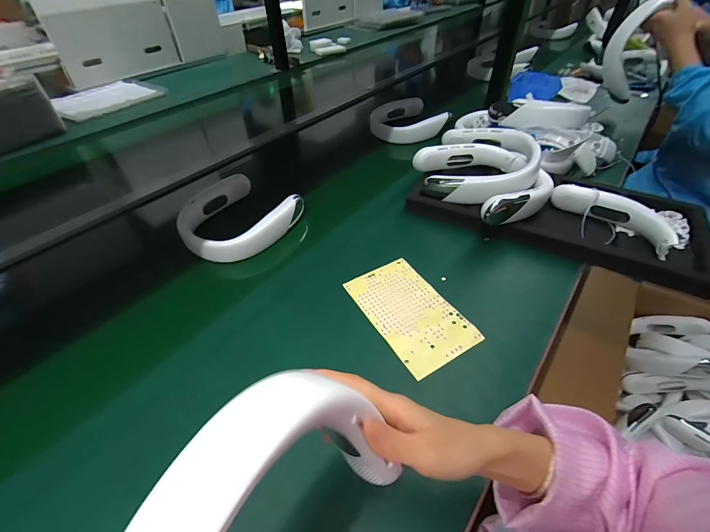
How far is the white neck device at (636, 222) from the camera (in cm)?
57.6
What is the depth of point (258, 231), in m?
0.62
